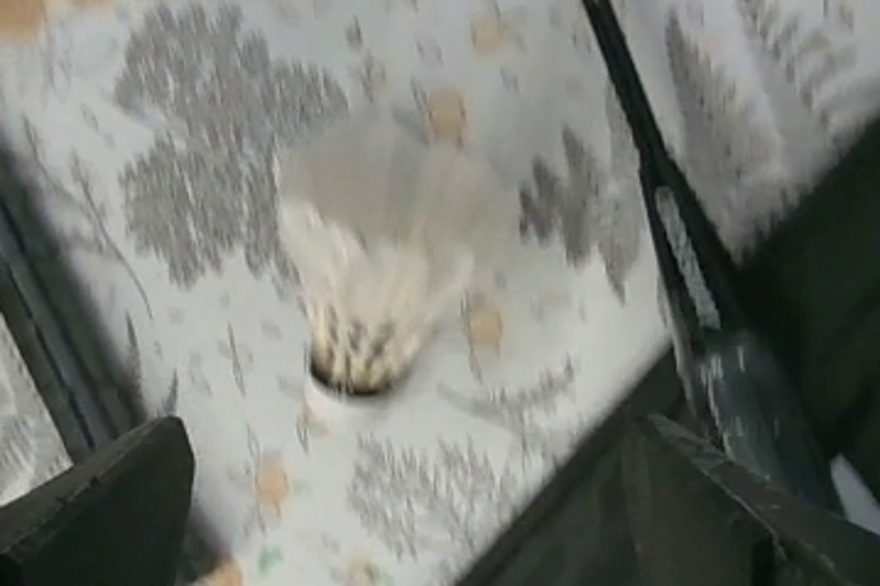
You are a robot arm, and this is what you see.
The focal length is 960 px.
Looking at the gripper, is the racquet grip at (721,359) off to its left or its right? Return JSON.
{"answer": "right"}
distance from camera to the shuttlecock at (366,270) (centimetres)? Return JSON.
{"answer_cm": 22.6}
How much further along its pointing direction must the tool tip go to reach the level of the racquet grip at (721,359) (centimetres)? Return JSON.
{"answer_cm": 5.0}
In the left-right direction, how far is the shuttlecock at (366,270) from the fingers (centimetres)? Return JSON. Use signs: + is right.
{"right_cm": -0.9}
